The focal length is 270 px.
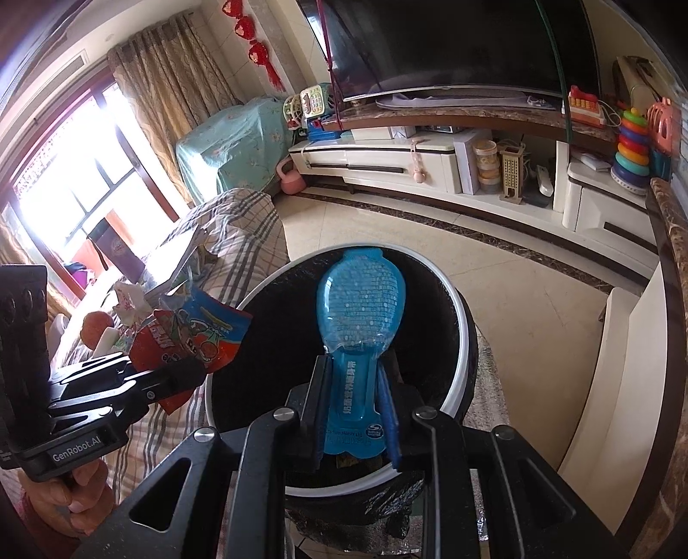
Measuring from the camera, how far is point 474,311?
2.336ft

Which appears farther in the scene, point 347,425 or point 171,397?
point 171,397

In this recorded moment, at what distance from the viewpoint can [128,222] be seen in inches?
100.68

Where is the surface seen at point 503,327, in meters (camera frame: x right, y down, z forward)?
(0.427, 0.088, 0.643)

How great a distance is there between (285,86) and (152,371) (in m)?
2.029

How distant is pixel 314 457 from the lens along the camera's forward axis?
0.065 m

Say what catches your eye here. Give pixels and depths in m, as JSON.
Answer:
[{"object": "blue packet", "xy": [360, 300], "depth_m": 0.127}]

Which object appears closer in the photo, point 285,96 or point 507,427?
point 507,427

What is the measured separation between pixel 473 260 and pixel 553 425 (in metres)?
0.590

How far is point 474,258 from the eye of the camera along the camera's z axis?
2.738 feet

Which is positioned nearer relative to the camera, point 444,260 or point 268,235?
point 268,235

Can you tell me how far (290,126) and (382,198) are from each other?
0.839m

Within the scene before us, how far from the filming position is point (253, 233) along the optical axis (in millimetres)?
492

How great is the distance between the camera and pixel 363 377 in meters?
0.113

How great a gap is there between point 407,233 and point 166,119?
2.375 m

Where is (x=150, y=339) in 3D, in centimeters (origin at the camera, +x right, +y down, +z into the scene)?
(-12.5, 2.8, 13.1)

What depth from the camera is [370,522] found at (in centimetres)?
10.7

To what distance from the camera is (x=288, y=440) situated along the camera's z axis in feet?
0.229
